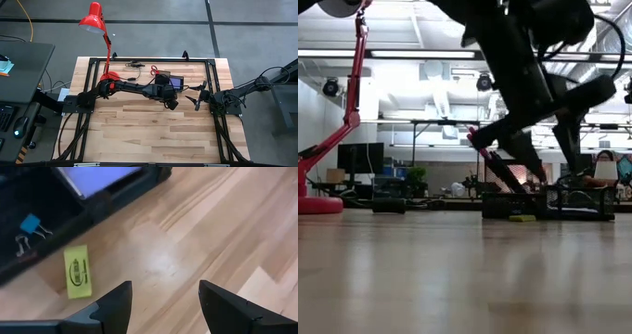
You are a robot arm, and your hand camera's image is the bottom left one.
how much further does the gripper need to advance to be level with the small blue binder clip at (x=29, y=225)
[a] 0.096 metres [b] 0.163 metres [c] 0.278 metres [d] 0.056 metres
[d]
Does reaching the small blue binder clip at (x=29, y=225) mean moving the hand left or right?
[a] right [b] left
[b]
